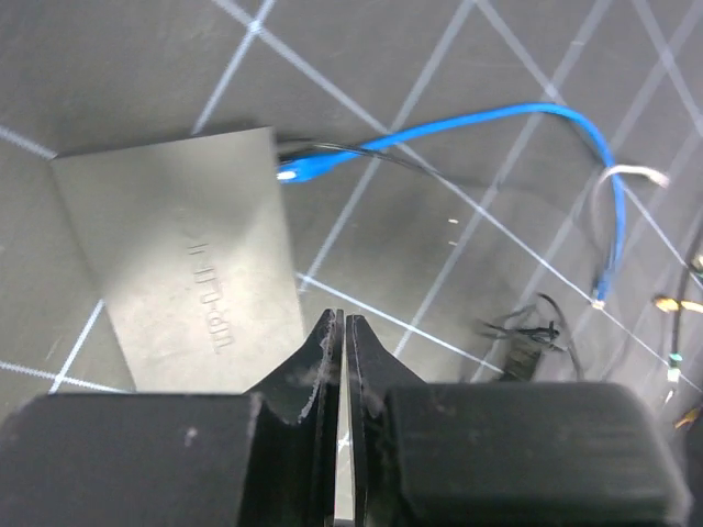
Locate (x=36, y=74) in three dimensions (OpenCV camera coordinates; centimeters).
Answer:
(-14.1, -8.6, 19.0)

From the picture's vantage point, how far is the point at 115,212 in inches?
7.84

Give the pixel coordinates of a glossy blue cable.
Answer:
(527,110)

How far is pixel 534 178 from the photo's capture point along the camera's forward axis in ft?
1.168

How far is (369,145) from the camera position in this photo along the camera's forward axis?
0.276 metres

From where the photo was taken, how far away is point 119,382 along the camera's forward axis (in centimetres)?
25.0

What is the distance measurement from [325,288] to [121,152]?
0.150m

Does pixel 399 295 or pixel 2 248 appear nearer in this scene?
pixel 2 248

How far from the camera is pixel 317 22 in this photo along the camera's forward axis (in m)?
0.239

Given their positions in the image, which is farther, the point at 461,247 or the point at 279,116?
the point at 461,247

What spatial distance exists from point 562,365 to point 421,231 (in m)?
0.266

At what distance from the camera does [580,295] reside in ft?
1.446

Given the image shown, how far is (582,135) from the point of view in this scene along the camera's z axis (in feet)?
1.205

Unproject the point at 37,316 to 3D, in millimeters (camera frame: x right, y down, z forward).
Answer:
(-162, 26, 220)

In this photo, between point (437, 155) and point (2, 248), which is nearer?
point (2, 248)

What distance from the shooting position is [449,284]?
349 millimetres

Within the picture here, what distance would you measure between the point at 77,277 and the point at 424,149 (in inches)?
8.83

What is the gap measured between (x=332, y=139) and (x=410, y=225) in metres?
0.087
